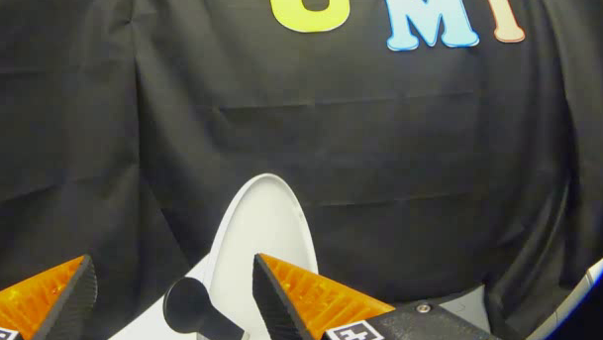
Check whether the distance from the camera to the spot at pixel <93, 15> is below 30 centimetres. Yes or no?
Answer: No.
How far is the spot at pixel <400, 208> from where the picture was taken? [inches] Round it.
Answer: The spot at pixel <400, 208> sits about 46 inches away.
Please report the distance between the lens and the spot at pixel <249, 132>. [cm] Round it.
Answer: About 110 centimetres.
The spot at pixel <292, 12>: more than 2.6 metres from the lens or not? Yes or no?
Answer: No.
